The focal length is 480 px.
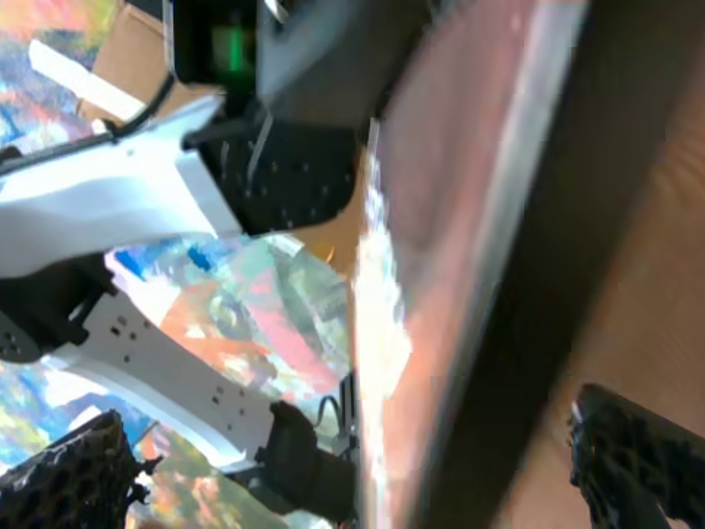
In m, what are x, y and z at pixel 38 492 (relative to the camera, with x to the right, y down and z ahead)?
(-0.044, 0.032, 0.064)

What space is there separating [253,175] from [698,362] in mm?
306

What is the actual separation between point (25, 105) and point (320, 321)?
0.742 m

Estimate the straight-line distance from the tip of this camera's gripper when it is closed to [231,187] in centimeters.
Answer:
14.4

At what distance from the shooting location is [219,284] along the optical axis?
3.512 ft

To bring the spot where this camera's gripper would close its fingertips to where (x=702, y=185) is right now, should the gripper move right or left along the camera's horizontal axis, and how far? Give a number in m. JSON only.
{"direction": "right", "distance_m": 0.281}

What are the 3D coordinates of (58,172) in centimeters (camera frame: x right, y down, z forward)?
(-15.2, -4.7, 23.8)

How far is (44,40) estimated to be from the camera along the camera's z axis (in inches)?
32.50

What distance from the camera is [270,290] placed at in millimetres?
1081

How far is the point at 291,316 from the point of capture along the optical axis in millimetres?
1112

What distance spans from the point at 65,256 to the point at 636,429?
0.294m

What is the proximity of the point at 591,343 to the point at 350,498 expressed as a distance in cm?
27.6

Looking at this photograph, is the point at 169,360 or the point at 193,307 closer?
the point at 169,360

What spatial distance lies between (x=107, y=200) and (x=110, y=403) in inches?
44.66

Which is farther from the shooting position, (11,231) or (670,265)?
(670,265)

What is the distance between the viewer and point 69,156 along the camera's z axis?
240 mm

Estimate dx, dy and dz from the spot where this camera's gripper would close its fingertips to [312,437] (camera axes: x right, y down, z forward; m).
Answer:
(-0.036, 0.139, 0.382)

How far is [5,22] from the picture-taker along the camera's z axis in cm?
81.1

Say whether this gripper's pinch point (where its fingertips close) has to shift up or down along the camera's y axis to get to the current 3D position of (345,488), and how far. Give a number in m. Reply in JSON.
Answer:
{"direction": "down", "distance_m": 0.193}

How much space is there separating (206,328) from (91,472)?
43.30 inches

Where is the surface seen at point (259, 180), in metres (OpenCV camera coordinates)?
(-0.040, -0.037, 0.205)

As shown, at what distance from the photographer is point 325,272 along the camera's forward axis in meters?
1.066

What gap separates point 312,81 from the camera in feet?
0.299

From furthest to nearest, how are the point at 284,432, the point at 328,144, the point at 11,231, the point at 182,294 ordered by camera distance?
the point at 182,294
the point at 284,432
the point at 11,231
the point at 328,144

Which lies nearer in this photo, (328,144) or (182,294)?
(328,144)

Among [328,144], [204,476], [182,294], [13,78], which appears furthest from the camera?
[204,476]

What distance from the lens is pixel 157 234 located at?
0.245 metres
